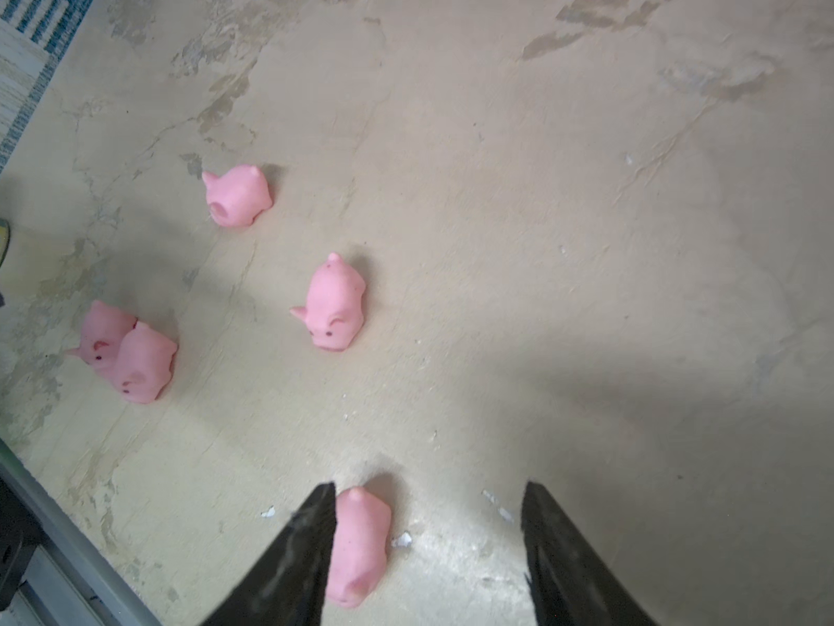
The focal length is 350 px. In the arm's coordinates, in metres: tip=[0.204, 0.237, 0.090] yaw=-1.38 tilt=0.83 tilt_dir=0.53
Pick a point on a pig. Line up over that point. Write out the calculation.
Pig: at (359, 546)
Spot straight below the gripper: (482, 473)
Error right in the picture: about -0.050 m
Error up in the picture: about -0.027 m
Picture right, in the arm's axes = (cos(yaw), sin(yaw)) = (cos(-1.38), sin(-1.38)) = (0.190, -0.982)
Picture up, in the arm's axes = (-sin(yaw), cos(yaw)) = (0.982, 0.190)
Move = error right * picture right + error up * picture up = -0.050 * (0.190, -0.982) + (-0.027) * (0.982, 0.190) = (-0.036, 0.044) m
New position = tip + move = (0.204, 0.237) + (-0.036, 0.044) = (0.168, 0.281) m
Length of the move = sqrt((-0.036)^2 + 0.044^2) = 0.057 m
Lined up before moving (within 0.02 m)? 0.057 >= 0.02, so no
